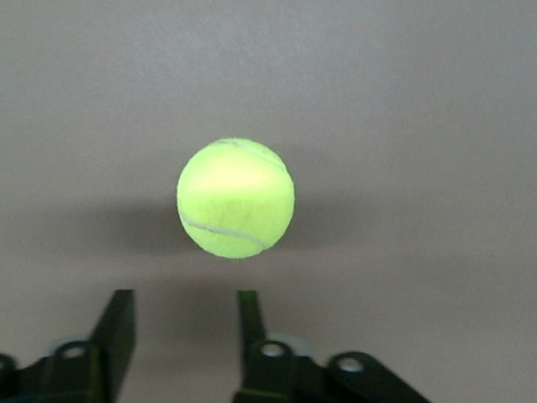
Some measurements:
- Any idea how wide the tennis ball is?
- 6.3 cm
- Please tell me the depth of the tennis ball as seen from the camera.
- 22.8 cm
